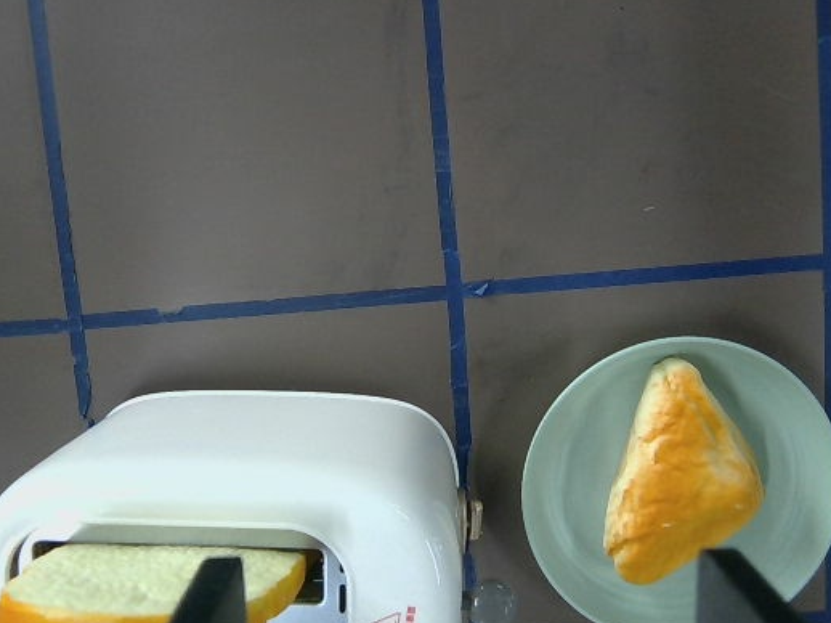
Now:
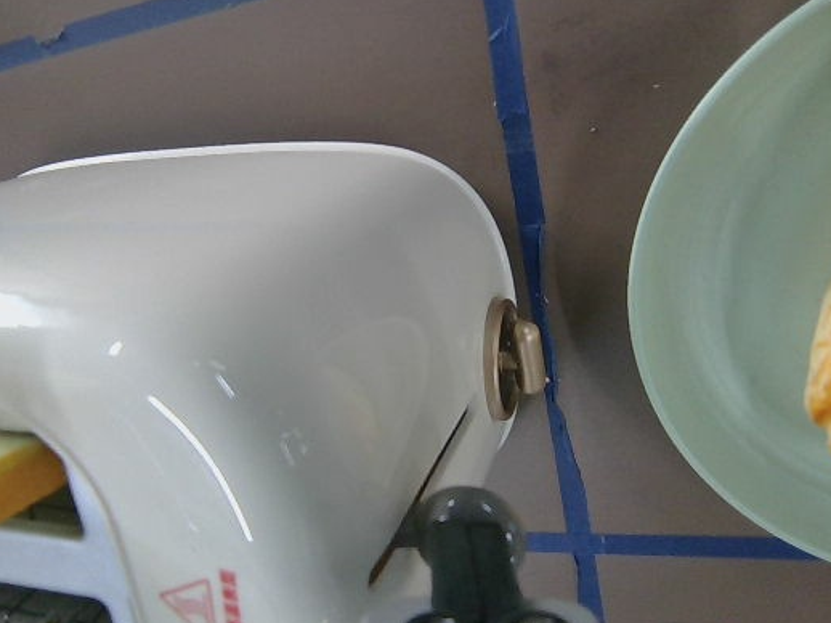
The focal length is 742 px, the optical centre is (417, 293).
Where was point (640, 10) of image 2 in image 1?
[526, 344]
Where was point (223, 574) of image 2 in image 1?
[409, 608]
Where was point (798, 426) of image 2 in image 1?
[596, 559]
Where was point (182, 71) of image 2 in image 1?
[262, 343]
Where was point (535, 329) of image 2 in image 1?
[480, 505]
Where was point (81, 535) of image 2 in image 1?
[319, 601]
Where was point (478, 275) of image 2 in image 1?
[452, 475]
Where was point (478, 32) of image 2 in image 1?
[445, 345]
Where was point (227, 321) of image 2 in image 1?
[408, 496]
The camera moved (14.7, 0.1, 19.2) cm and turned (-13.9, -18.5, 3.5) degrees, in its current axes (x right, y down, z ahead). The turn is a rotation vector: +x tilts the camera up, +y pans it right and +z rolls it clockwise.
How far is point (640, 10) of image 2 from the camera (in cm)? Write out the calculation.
Match in image 1: (526, 344)
Lens distortion: small
Without the rotation = (526, 344) rotated by (13.9, 18.5, -3.5) degrees = (795, 141)
Parallax in x = 795 - 640 = 155 px
Pixels from centre = 795 - 417 = 378 px
Depth = (focal length × move right - pixels from centre × move ahead) / parallax = (742 × 14.7 - 378 × 19.2) / 155 = (10907.4 - 7257.6) / 155 = 3649.8 / 155 = 23.5 cm
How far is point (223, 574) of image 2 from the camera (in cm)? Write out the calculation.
Match in image 1: (409, 608)
Lens distortion: small
Without the rotation = (409, 608) rotated by (13.9, 18.5, -3.5) degrees = (663, 414)
Parallax in x = 663 - 223 = 440 px
Pixels from centre = 663 - 417 = 246 px
Depth = (focal length × move right - pixels from centre × move ahead) / parallax = (742 × 14.7 - 246 × 19.2) / 440 = (10907.4 - 4723.2) / 440 = 6184.2 / 440 = 14.1 cm
